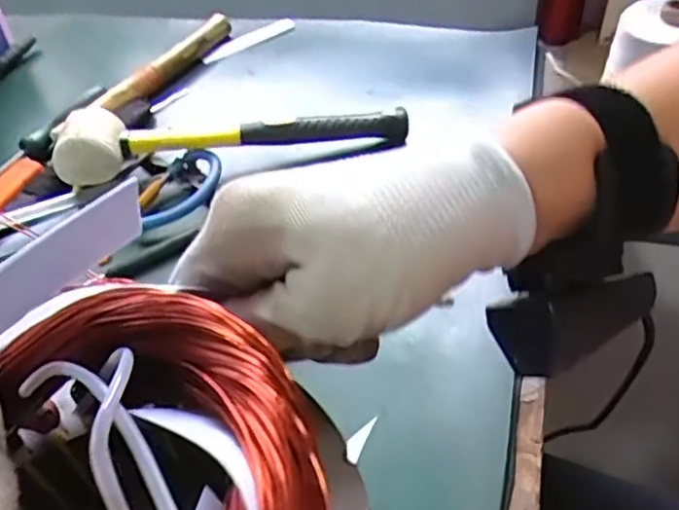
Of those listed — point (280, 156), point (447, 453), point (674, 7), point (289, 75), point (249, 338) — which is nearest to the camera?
point (249, 338)

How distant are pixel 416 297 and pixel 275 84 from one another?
0.678 meters

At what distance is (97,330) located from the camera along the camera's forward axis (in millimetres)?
186

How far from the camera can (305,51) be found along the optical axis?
760mm

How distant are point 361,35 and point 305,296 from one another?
59.9 cm

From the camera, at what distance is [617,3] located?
106.6cm

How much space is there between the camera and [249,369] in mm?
172

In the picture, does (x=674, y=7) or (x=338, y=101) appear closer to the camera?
(x=674, y=7)

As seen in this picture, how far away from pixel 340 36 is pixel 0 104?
372 mm

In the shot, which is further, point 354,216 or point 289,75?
point 289,75

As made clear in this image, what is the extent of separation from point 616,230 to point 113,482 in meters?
0.182

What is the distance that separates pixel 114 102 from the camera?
624 millimetres

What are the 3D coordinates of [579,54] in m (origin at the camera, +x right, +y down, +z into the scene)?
(0.411, -0.344, 1.112)

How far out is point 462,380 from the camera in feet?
1.115

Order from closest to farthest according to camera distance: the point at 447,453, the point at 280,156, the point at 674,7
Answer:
the point at 447,453
the point at 280,156
the point at 674,7

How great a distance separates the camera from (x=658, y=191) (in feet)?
0.745

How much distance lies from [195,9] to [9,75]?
0.725 meters

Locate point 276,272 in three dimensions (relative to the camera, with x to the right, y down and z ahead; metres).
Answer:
(-0.019, 0.005, 0.197)

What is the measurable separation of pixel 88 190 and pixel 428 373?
336 millimetres

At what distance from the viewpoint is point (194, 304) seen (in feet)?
0.609

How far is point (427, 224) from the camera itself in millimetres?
185

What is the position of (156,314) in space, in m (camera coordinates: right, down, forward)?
(-0.052, 0.017, 0.184)

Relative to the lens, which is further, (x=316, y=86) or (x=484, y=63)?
(x=316, y=86)
